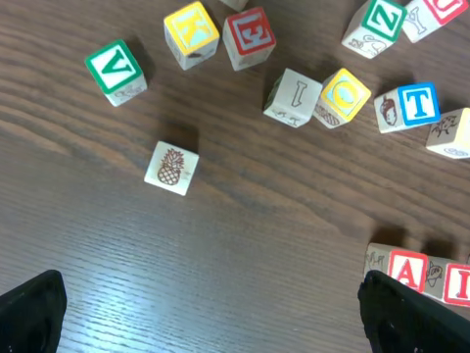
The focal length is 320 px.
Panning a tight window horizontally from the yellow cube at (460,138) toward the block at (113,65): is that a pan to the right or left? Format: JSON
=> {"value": "left"}
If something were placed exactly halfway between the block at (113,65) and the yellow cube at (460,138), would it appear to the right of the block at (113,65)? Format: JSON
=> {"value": "yes"}
